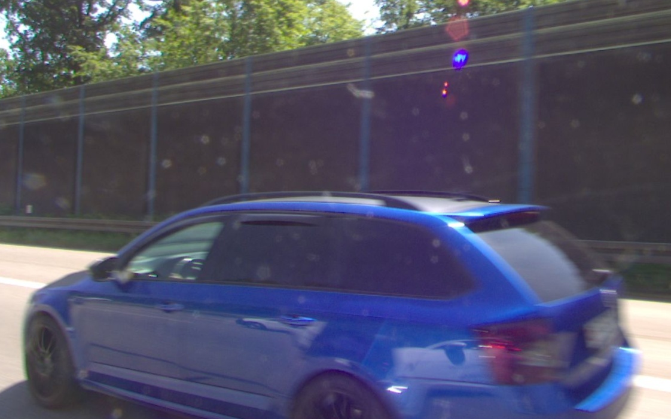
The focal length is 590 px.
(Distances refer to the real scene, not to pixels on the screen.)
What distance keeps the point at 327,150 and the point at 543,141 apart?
5.44m

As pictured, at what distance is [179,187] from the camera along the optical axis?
17942 mm

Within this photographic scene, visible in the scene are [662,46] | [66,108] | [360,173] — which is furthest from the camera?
[66,108]

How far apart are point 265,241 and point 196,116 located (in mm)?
14848

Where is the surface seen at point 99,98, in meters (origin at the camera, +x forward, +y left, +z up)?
(20.80, 7.77, 3.58)

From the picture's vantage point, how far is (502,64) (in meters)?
11.5

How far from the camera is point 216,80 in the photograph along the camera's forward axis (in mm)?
17126

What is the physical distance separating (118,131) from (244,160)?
5885 mm

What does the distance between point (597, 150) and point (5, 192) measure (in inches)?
888

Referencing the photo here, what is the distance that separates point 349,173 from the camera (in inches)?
550

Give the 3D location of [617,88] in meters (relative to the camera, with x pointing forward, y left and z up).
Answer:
(10.03, -5.12, 2.12)

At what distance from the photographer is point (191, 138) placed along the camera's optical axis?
17616mm

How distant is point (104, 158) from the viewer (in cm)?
2044

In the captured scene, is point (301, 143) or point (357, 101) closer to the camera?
point (357, 101)

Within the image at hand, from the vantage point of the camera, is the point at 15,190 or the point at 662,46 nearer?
the point at 662,46

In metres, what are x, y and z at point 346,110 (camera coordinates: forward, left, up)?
(14.00, -0.28, 2.26)

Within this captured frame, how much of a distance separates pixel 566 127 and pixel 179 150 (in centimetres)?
1155

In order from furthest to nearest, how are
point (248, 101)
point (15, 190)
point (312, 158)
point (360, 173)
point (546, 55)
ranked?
point (15, 190)
point (248, 101)
point (312, 158)
point (360, 173)
point (546, 55)

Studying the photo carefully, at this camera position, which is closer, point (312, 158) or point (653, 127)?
point (653, 127)

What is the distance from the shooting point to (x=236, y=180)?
16408 millimetres

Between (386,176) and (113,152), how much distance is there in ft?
35.2

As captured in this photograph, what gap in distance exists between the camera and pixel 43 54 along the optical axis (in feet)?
165

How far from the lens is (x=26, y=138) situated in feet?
77.7
